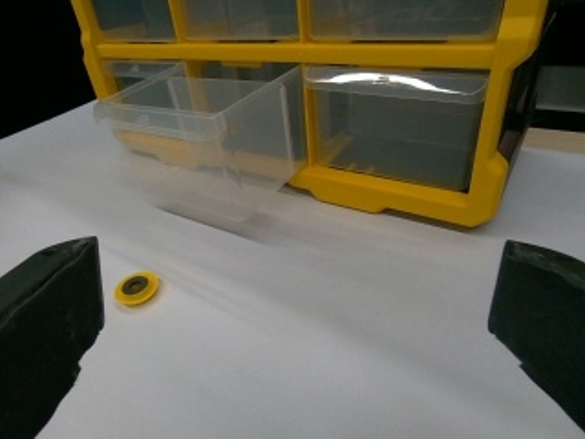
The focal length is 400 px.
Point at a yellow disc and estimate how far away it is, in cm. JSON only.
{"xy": [136, 288], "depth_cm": 27.0}
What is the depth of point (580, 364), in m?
0.068
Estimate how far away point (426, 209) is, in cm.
27.4
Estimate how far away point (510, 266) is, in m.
0.078
